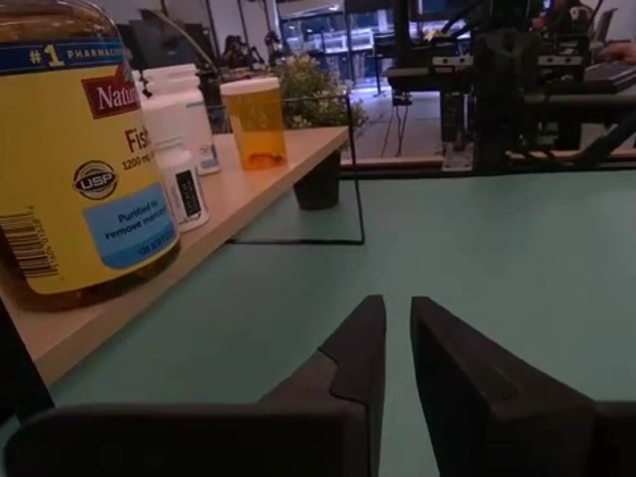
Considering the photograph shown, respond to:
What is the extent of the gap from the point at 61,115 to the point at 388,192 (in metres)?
0.569

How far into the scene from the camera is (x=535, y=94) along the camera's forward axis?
3.331ft

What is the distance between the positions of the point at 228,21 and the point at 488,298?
466.5 centimetres

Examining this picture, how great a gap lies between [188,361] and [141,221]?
224 millimetres

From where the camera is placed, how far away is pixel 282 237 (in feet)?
1.915

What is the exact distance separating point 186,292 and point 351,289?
7.36 inches

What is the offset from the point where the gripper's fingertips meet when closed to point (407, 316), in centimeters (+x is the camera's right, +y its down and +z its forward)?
(6.1, 5.0, 27.4)

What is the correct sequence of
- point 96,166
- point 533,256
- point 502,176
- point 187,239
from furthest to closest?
point 502,176 → point 533,256 → point 187,239 → point 96,166

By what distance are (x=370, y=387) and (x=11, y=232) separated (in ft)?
0.519

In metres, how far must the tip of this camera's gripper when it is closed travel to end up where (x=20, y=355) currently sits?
0.122

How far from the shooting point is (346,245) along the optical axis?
0.530m

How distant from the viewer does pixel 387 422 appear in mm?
278

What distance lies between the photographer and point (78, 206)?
16.6cm

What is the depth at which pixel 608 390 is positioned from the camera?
0.265m

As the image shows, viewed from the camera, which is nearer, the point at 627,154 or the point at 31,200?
the point at 31,200

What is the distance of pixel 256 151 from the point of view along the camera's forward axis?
1.163 ft

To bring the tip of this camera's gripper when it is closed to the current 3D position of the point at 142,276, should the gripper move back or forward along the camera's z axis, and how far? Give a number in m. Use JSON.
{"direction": "forward", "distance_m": 0.084}

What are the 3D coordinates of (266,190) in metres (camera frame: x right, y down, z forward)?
(-0.035, -0.034, 0.306)

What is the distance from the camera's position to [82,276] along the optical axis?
17.4 centimetres

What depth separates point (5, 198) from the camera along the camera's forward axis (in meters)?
0.160

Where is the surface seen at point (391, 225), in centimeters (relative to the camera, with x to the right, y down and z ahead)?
(9.9, -1.7, 56.4)

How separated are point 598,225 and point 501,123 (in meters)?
0.263

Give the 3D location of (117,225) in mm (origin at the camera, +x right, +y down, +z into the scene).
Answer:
(-78, -5, 176)

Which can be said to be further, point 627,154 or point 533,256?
point 627,154

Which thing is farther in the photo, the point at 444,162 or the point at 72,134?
the point at 444,162

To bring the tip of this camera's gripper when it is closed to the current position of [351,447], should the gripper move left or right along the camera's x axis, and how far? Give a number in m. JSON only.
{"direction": "left", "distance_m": 0.017}

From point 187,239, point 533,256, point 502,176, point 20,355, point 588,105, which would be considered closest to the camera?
point 20,355
